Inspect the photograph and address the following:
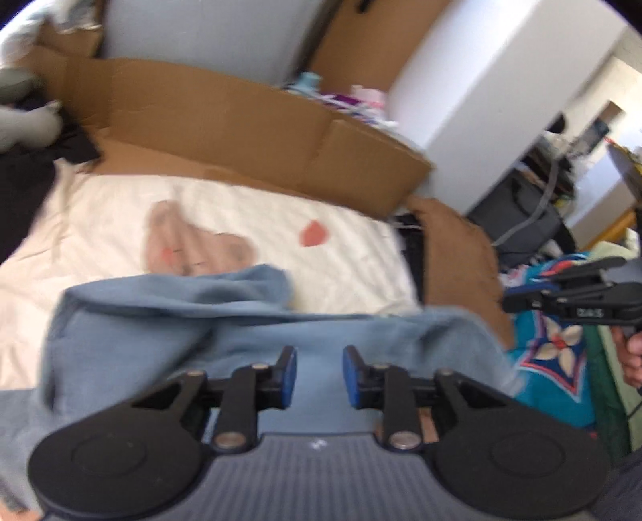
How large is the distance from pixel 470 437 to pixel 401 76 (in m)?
0.823

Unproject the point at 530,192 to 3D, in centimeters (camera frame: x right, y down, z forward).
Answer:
(69.3, -30.1, 76.4)

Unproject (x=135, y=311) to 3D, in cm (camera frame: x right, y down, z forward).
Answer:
(-20.4, 3.0, 28.2)

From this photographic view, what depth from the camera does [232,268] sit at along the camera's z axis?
445mm

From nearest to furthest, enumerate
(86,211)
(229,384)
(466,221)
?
1. (229,384)
2. (86,211)
3. (466,221)

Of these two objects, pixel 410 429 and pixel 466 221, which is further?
pixel 466 221

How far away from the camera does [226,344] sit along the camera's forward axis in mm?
310

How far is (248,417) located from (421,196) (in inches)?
25.13

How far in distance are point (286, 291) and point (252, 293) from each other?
0.162 feet

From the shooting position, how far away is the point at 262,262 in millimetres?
474

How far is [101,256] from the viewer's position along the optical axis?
35.1 centimetres

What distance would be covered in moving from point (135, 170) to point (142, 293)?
14.56 inches

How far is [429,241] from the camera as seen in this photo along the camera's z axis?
1.627 feet

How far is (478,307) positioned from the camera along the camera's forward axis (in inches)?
19.78

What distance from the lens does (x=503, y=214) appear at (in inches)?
31.35

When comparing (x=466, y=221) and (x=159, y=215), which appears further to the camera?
(x=466, y=221)

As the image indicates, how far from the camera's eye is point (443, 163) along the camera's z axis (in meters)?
0.542

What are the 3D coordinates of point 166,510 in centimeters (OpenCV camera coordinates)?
(-2.8, 4.1, 3.6)

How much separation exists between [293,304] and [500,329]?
40.6 cm

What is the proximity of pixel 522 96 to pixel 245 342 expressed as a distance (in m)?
0.640

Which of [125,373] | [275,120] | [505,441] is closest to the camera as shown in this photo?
[505,441]

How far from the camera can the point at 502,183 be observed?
2.542 ft

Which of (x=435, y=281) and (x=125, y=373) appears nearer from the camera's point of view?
(x=125, y=373)
